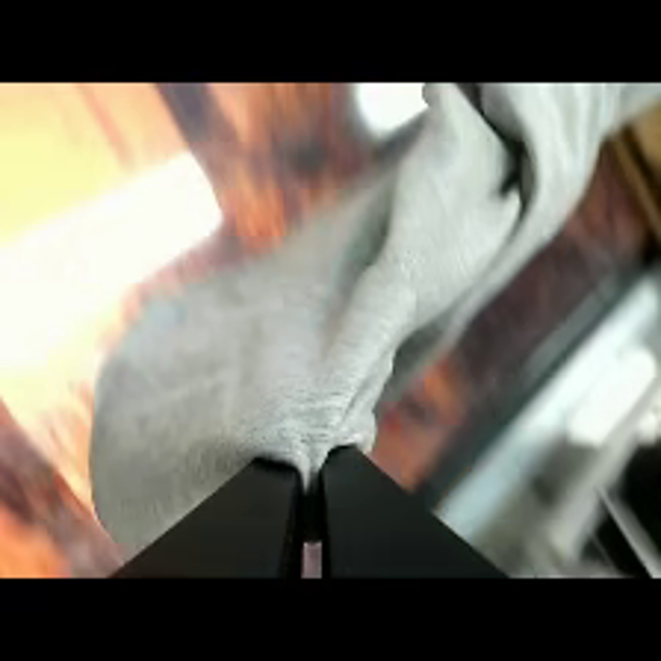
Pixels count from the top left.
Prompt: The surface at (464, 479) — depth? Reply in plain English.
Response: Measured from the camera, the surface at (464, 479) is 67.4 centimetres away.

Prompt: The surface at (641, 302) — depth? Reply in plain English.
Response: Measured from the camera, the surface at (641, 302) is 84.9 centimetres away.

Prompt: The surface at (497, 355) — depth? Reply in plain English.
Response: Measured from the camera, the surface at (497, 355) is 73.9 centimetres away.

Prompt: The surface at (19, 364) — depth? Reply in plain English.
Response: Measured from the camera, the surface at (19, 364) is 50.5 centimetres away.

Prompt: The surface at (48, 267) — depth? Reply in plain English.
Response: Measured from the camera, the surface at (48, 267) is 52.8 centimetres away.

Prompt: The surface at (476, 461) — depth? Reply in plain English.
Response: Measured from the camera, the surface at (476, 461) is 68.7 centimetres away.

